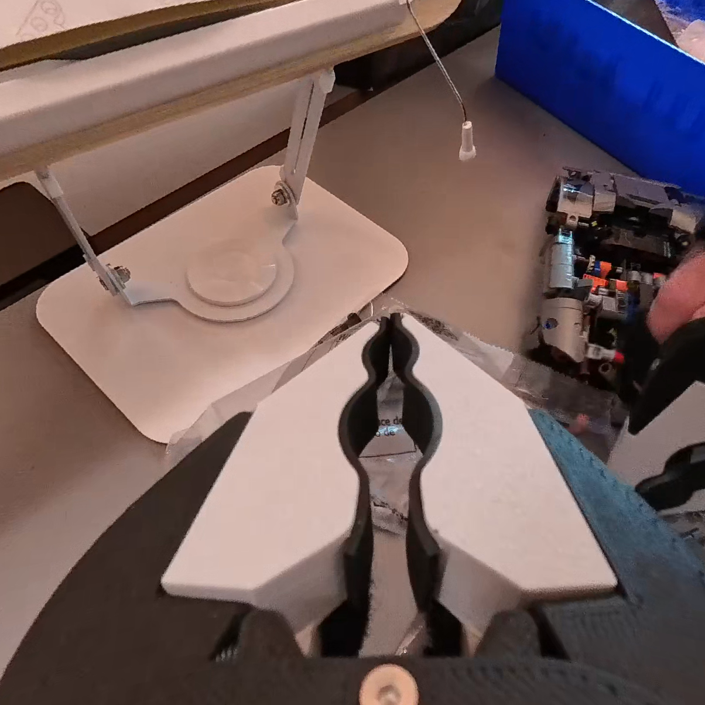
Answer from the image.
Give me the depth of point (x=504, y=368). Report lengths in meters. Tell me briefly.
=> Point (x=504, y=368) is at a depth of 0.309 meters.
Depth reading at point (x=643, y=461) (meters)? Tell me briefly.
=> The scene depth at point (x=643, y=461) is 0.206 meters.
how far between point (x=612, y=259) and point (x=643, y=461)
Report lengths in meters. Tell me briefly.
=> Going straight from point (x=612, y=259) to point (x=643, y=461) covers 0.185 meters.
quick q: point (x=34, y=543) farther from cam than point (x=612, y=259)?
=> No
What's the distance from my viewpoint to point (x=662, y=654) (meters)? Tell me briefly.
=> Along the camera's viewing axis, point (x=662, y=654) is 0.052 meters out.
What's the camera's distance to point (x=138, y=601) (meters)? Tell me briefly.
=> Along the camera's viewing axis, point (x=138, y=601) is 0.064 meters out.
